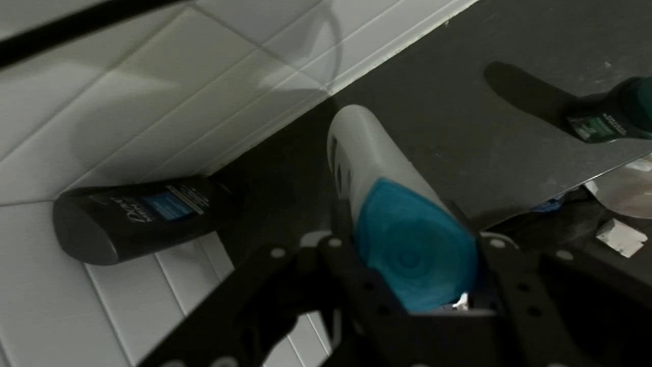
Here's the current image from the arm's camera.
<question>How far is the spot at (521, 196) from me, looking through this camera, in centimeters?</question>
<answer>~38.9 centimeters.</answer>
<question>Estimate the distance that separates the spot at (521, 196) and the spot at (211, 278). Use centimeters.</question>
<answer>~36.1 centimeters.</answer>
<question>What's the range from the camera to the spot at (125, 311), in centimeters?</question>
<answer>~32.9 centimeters.</answer>
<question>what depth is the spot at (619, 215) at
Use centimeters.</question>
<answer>~117.5 centimeters.</answer>
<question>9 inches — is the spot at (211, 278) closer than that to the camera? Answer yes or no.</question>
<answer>No.</answer>
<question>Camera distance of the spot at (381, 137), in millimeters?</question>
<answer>~216 millimeters.</answer>
